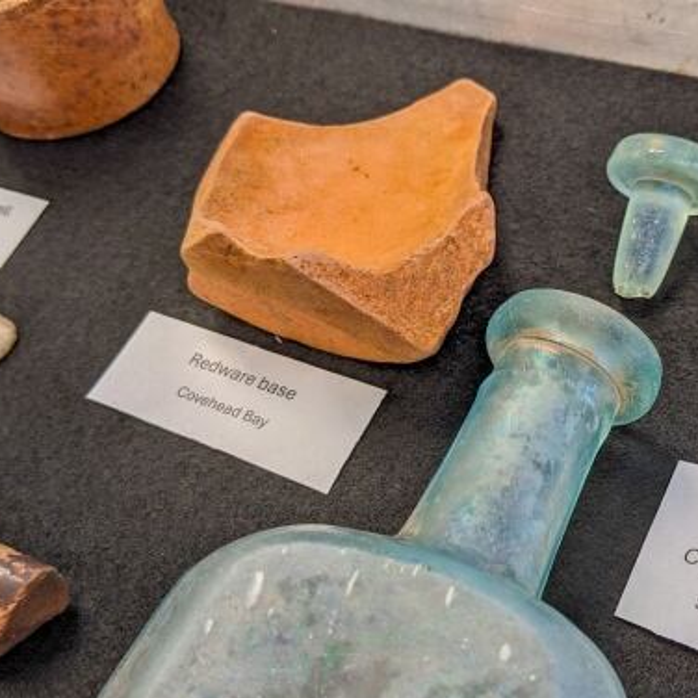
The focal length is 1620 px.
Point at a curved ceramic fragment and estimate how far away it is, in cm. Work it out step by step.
Pixel: (351, 225)
Opposite edges: (188, 266), (485, 188)
Size in the image = sqrt((485 - 188)^2 + (266 - 188)^2) = 307 px
Physical size ≈ 5.9 cm
Depth = focal length * physical size / size in the image = 1620 * 5.9 / 307 = 31.1 cm
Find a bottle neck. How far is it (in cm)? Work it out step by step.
Pixel: (518, 463)
Opposite edges: (468, 561), (574, 353)
Size in the image = sqrt((574 - 468)^2 + (561 - 353)^2) = 233 px
Physical size ≈ 3.5 cm
Depth = focal length * physical size / size in the image = 1620 * 3.5 / 233 = 24.3 cm
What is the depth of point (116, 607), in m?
0.290
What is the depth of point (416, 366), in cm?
30.7
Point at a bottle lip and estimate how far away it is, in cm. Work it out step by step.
Pixel: (583, 342)
Opposite edges: (504, 303), (661, 381)
Size in the image = sqrt((661 - 504)^2 + (381 - 303)^2) = 175 px
Physical size ≈ 2.8 cm
Depth = focal length * physical size / size in the image = 1620 * 2.8 / 175 = 25.9 cm
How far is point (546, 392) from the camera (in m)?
0.249
